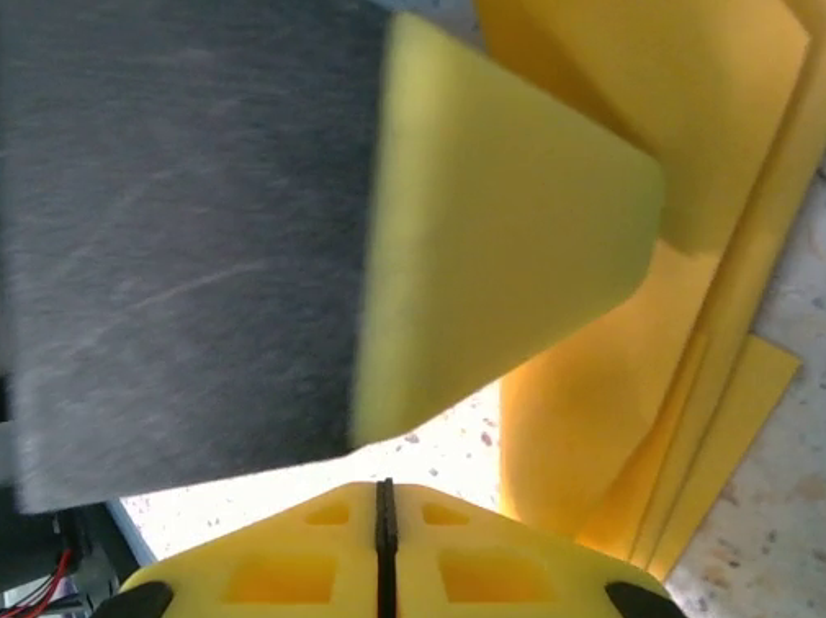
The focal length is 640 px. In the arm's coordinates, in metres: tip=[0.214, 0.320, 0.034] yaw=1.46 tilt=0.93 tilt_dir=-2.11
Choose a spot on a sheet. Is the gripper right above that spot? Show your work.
Sheet: pixel (620, 26)
Going straight down, the gripper lands at: (506, 465)
Gap right in the picture ≈ 0.022 m
Gap up in the picture ≈ 0.068 m
Picture right, in the arm's axes = (cos(yaw), sin(yaw)) = (cos(1.46), sin(1.46)) = (0.111, 0.994)
Picture up, in the arm's axes = (-sin(yaw), cos(yaw)) = (-0.994, 0.111)
Move = gap right × picture right + gap up × picture up = 0.022 × (0.111, 0.994) + 0.068 × (-0.994, 0.111) = (-0.065, 0.029) m
Goal = tip + move = (0.214, 0.320) + (-0.065, 0.029) = (0.149, 0.349) m
Length of the move = √((-0.065)² + 0.029²) = 0.071 m
Lined up (within 0.02 m)? 0.071 ≥ 0.02, so no
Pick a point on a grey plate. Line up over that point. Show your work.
Grey plate: pixel (180, 192)
Going straight down, the gripper lands at: (506, 465)
Gap right in the picture ≈ 0.021 m, ignoring height (the point only appears left of the landing spot because of the viewpoint)
Gap up in the picture ≈ 0.047 m
Picture right, in the arm's axes = (cos(yaw), sin(yaw)) = (cos(1.46), sin(1.46)) = (0.111, 0.994)
Picture up, in the arm's axes = (-sin(yaw), cos(yaw)) = (-0.994, 0.111)
Move = gap right × picture right + gap up × picture up = 0.021 × (0.111, 0.994) + 0.047 × (-0.994, 0.111) = (-0.044, 0.026) m
Goal = tip + move = (0.214, 0.320) + (-0.044, 0.026) = (0.170, 0.346) m
Length of the move = √((-0.044)² + 0.026²) = 0.051 m
Already lined up (within 0.02 m)? 0.051 ≥ 0.02, so no
